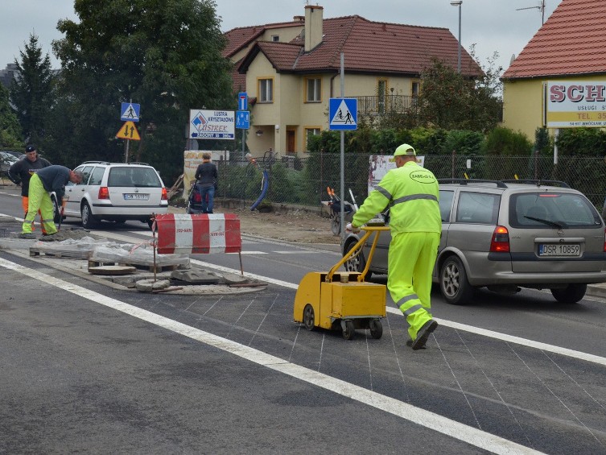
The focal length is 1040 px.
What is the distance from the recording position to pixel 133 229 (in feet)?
80.9

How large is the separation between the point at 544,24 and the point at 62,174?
1914cm

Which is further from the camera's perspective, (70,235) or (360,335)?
(70,235)

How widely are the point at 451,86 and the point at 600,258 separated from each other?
1861 cm

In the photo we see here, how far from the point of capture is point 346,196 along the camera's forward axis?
27156 millimetres

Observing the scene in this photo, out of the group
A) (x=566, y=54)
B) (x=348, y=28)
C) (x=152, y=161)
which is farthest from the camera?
(x=348, y=28)

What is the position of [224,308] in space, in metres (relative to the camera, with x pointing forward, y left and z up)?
(11.95, 0.90, -0.92)

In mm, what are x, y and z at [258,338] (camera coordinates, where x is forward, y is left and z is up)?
(9820, 418, -1048)

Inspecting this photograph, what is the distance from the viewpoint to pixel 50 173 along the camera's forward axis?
18736 millimetres

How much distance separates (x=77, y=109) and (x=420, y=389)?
3482cm

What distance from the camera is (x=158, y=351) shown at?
908 centimetres

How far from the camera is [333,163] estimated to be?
28140mm

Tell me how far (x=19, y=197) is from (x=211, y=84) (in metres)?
9.10

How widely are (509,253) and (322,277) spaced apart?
326cm

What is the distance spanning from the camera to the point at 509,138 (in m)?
23.7

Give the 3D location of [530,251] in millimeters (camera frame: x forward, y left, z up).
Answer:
(12600, -2759, -292)

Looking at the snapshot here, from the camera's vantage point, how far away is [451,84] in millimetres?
31092

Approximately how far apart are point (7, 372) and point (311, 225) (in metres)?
19.1

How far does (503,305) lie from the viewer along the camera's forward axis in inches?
518

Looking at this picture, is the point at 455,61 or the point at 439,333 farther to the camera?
the point at 455,61

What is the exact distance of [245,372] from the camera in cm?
820

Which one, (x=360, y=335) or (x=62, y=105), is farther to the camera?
(x=62, y=105)

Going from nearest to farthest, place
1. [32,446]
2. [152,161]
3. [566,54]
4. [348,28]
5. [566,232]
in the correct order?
[32,446], [566,232], [566,54], [152,161], [348,28]
